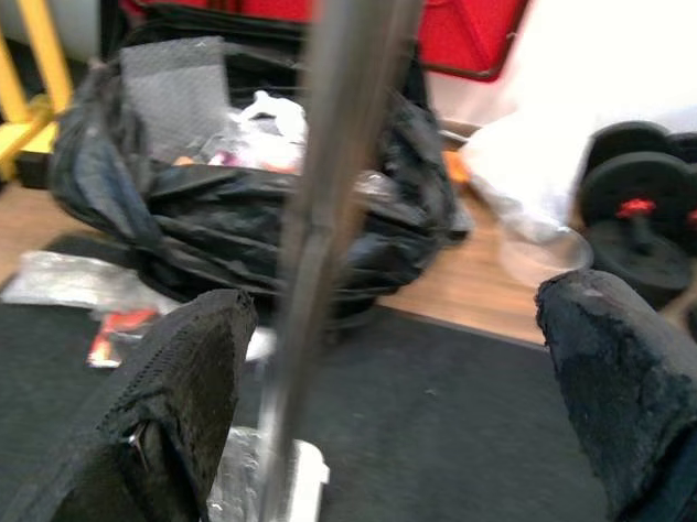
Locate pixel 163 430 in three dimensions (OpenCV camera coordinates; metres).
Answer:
(-0.026, 0.024, 0.064)

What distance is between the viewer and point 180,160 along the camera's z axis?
650 mm

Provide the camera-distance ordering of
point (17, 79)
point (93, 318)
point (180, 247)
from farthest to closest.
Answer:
point (17, 79) > point (93, 318) > point (180, 247)

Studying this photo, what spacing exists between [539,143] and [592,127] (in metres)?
0.119

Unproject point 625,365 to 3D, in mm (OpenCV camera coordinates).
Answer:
(44, 17, 71)

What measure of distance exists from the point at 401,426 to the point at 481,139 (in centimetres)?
64.5

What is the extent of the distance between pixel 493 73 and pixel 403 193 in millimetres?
570

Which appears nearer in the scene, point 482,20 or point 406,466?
point 406,466

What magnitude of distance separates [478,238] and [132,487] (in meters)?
0.866

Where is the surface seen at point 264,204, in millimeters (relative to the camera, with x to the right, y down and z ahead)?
(-100, -68, 532)

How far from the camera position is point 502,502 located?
504mm

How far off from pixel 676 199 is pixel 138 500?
3.367 ft

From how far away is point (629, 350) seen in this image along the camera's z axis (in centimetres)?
7.1

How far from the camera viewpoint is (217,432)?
8.3 centimetres

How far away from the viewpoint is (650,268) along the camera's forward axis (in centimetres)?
79.1

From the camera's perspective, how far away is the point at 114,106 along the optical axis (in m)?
0.529

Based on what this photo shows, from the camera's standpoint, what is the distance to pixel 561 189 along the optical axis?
2.802 feet

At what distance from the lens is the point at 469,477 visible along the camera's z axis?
1.703ft

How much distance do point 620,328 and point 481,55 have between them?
100.7 centimetres

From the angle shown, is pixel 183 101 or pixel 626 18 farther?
pixel 626 18

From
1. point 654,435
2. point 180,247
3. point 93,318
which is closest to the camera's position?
point 654,435

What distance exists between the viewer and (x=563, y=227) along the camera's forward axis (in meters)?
0.861
